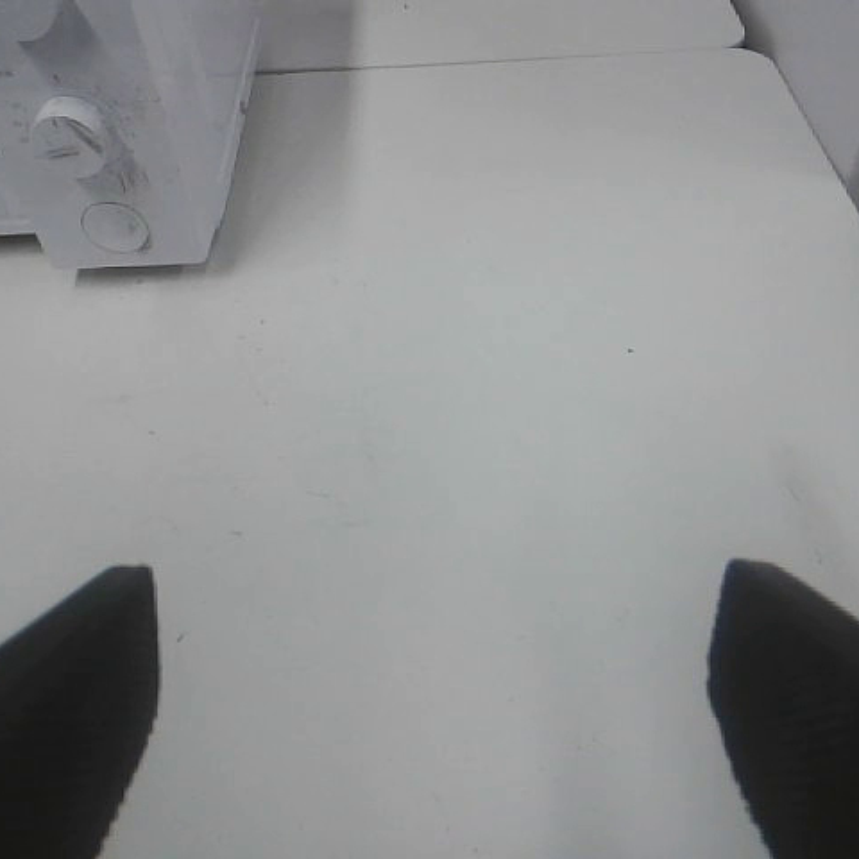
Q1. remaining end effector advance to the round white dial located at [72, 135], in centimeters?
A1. 36.1 cm forward.

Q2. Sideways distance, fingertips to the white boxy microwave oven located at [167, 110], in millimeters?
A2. It comes to 128 mm to the left.

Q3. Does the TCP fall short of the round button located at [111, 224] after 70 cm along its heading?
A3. no

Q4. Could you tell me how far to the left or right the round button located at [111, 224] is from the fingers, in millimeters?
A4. 172 mm to the left.

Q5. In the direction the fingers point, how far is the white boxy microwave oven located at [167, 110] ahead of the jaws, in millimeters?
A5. 380 mm.

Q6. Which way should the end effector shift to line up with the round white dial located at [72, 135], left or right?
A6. Left, I think.

